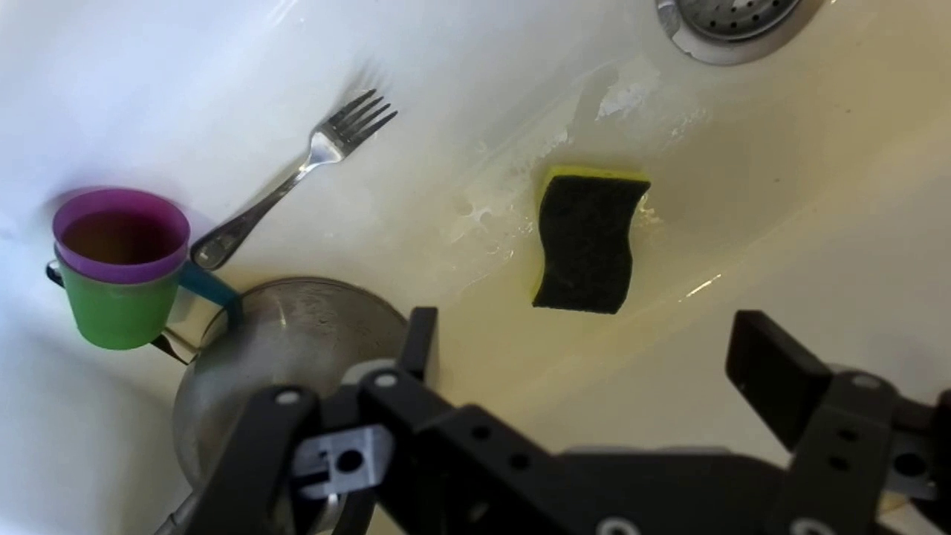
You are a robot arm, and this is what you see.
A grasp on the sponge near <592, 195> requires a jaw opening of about 6.7 centimetres.
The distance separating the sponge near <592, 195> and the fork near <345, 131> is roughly 17.6 centimetres.
